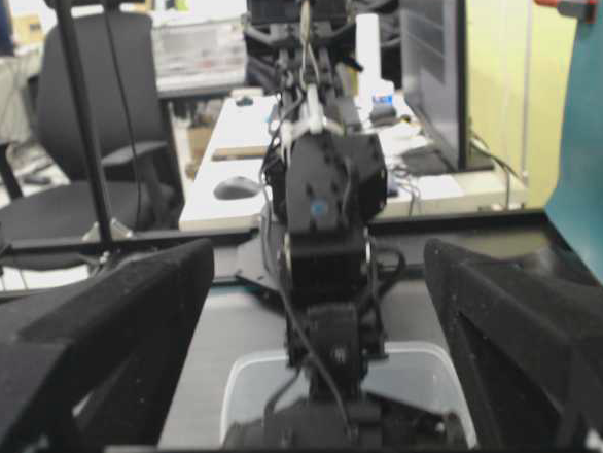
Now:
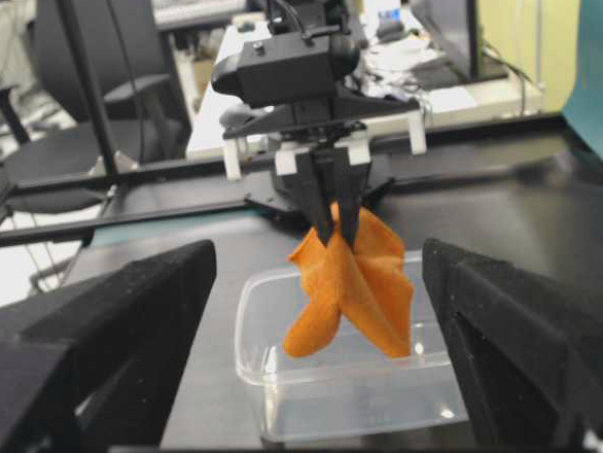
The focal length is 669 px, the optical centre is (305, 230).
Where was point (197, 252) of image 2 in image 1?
on the gripper
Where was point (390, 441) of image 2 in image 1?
out of view
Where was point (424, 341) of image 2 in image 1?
hidden
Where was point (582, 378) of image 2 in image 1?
on the gripper
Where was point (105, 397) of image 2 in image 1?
on the gripper
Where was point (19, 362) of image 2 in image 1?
on the gripper
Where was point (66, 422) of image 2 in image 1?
on the gripper
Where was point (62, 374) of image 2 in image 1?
on the gripper
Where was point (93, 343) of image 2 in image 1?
on the gripper
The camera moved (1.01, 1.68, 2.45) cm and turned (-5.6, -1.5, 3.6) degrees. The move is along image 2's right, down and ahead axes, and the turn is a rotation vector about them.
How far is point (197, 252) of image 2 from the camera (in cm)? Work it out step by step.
Match in image 1: it moves with the camera, so can't triangulate
Depth by eye ~ 15.0 cm
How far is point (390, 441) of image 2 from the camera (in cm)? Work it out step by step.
Match in image 1: out of view, so can't triangulate
Depth by eye ~ 48.3 cm
